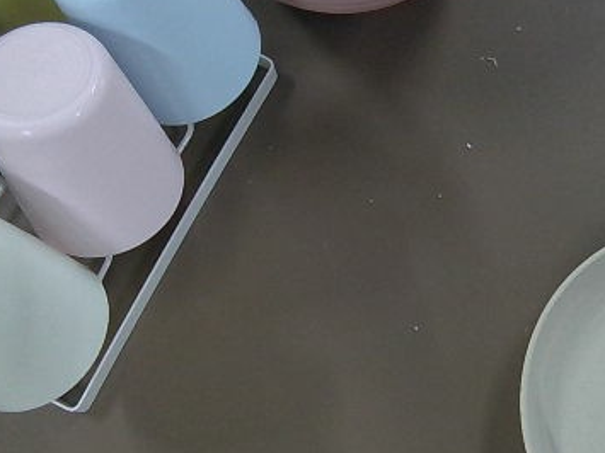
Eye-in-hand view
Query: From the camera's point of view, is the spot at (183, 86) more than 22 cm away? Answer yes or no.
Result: Yes
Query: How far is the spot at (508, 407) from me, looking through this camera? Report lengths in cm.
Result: 41.5 cm
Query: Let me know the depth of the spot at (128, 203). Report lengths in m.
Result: 0.359 m
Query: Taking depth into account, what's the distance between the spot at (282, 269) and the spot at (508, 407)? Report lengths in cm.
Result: 14.7 cm
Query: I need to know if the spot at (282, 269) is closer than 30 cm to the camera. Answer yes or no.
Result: No
